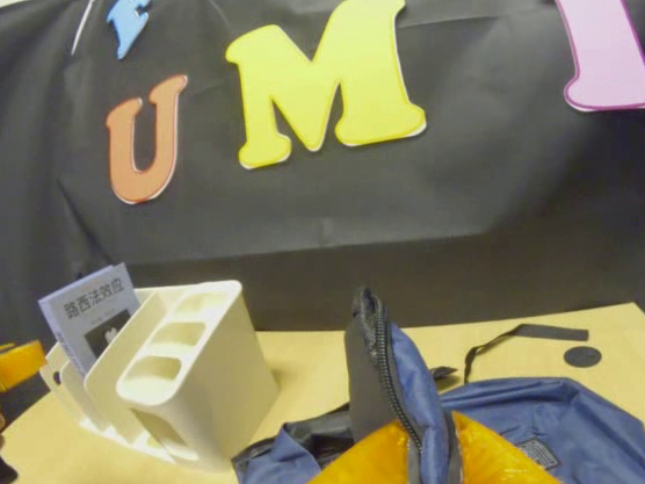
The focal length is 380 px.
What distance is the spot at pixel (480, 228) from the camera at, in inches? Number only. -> 20.7
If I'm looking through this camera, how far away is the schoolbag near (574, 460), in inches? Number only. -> 8.7
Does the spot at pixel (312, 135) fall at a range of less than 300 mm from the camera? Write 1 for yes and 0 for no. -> 0
